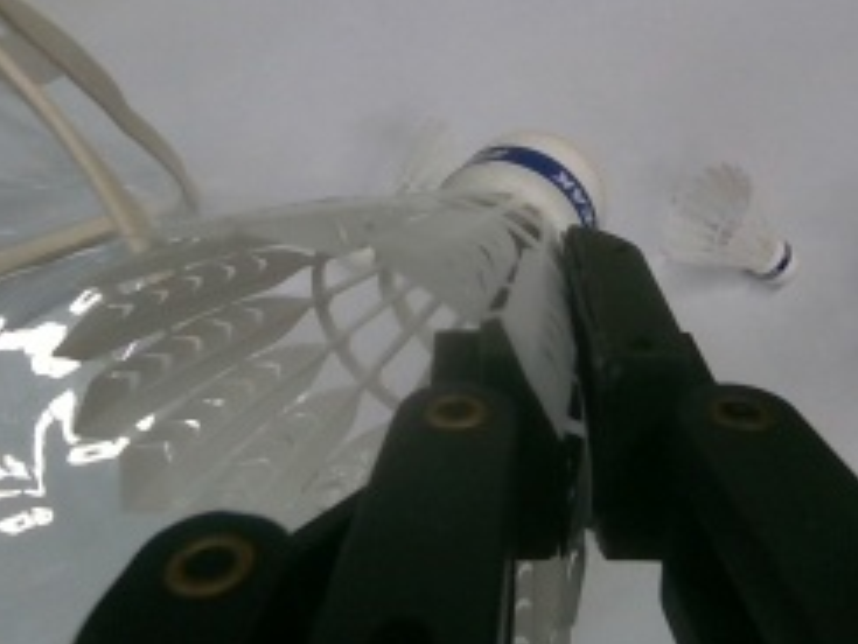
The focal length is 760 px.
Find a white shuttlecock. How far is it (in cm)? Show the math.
Position in the image: (719, 232)
Endpoints: (727, 265), (747, 173)
Apparent span = √((747 - 727)² + (265 - 173)²) = 94 px
Physical span ≈ 5.4 cm
Distance from the camera = focal length · physical span / apparent span = 760 · 5.4 / 94 = 43.7 cm
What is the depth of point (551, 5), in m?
0.480
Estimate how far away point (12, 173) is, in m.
0.345
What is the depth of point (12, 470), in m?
0.310
